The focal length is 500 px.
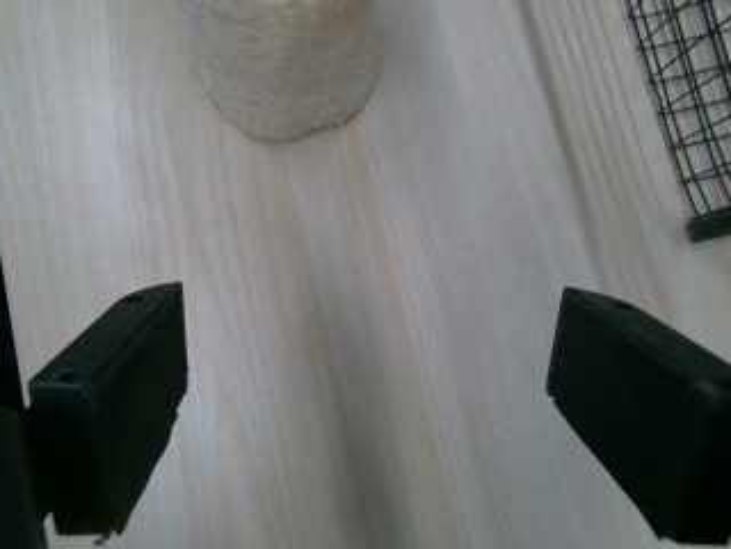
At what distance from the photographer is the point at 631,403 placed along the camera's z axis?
80 millimetres

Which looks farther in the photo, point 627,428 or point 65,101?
point 65,101

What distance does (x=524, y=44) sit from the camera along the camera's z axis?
19.1 centimetres

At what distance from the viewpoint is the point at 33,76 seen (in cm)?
17.2

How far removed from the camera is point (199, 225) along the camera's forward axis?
17.1cm

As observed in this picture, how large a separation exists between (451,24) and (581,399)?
0.151 meters

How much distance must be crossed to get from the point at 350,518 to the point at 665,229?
0.493 ft

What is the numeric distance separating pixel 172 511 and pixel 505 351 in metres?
0.125

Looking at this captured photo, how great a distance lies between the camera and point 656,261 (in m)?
0.186

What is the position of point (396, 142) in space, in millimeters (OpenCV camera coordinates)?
(11, -48, 182)

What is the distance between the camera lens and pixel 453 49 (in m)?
0.189

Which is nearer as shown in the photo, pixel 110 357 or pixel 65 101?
pixel 110 357

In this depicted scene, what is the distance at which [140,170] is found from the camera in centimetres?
17.2

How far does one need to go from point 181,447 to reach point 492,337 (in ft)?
0.369

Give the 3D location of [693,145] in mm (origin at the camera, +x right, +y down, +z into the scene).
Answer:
(119, -47, 193)

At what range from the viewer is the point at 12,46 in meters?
0.172

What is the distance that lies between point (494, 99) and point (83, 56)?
0.153 m

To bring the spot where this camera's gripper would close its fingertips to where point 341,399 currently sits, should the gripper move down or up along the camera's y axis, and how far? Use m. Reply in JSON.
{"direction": "down", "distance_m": 0.036}

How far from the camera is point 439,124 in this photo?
0.605ft

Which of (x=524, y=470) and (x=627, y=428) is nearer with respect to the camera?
(x=627, y=428)

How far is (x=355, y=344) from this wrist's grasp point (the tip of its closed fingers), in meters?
0.062

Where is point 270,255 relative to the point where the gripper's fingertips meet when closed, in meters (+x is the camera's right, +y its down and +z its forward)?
(-0.032, -0.013, 0.060)

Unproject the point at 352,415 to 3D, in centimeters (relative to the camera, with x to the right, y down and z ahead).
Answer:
(-0.5, 4.8, 16.9)

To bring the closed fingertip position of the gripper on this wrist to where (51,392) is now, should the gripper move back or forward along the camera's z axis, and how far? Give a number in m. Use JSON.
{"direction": "back", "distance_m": 0.054}

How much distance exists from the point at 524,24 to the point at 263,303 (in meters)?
0.143
